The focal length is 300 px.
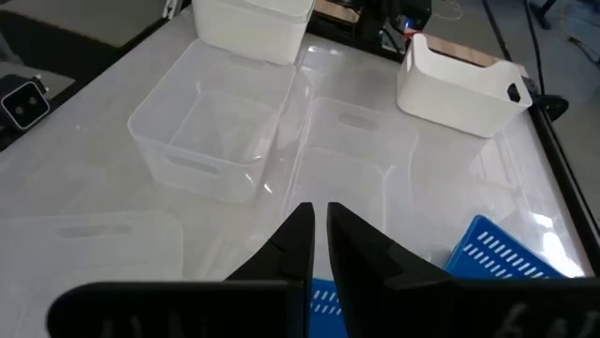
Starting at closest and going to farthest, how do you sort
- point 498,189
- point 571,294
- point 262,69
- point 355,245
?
point 571,294, point 355,245, point 498,189, point 262,69

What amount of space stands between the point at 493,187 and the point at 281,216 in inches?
12.85

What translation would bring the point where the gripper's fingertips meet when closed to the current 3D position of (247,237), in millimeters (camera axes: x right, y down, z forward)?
(-64, 55, 217)

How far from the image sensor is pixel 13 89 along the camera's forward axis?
32.1 centimetres

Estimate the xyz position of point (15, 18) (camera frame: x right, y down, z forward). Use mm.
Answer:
(-1605, -847, 1720)

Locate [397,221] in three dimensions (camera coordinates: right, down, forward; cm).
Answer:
(12.2, 6.6, 37.9)

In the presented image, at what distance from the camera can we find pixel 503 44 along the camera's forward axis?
2.83 m

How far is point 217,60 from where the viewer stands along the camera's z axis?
1.667 ft

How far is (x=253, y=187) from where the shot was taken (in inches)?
13.45

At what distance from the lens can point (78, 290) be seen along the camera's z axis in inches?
1.35

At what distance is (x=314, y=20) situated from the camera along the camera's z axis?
0.63m

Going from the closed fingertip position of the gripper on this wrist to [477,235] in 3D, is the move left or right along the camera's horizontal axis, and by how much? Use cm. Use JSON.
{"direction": "right", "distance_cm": 18.4}

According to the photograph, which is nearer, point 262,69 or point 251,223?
point 251,223

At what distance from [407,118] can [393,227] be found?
0.22 m

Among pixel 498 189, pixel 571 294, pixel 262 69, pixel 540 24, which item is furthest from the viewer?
pixel 540 24

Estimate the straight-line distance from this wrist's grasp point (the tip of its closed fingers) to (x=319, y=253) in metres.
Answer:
0.23

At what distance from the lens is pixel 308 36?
619 millimetres

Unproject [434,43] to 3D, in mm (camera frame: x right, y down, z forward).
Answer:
(312, -285, 696)

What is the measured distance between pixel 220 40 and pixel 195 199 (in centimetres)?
30.6

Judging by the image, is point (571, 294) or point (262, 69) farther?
point (262, 69)

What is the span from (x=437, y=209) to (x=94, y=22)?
7.326ft

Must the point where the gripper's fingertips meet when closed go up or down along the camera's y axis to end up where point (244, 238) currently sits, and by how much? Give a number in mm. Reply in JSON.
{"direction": "down", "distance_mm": 57}

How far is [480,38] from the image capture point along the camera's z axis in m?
2.77

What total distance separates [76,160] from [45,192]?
0.05 meters

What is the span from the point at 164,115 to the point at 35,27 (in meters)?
2.00

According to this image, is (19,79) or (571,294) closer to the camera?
(571,294)

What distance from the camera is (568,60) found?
9.558 ft
